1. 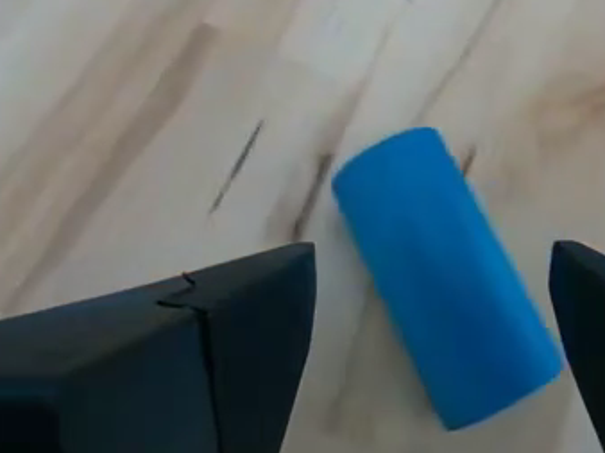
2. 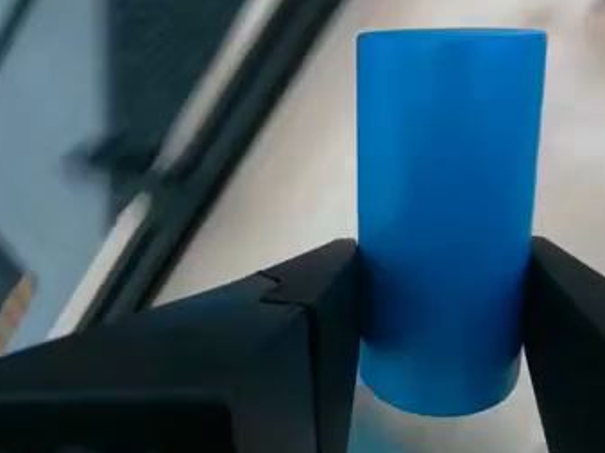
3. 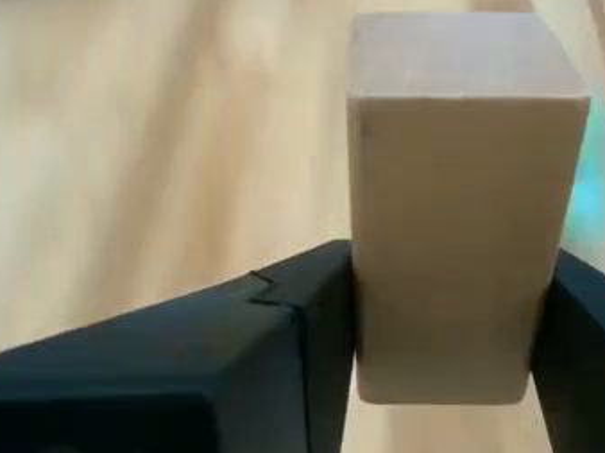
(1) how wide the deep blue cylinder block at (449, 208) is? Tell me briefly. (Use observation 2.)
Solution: The deep blue cylinder block at (449, 208) measures 28 millimeters across.
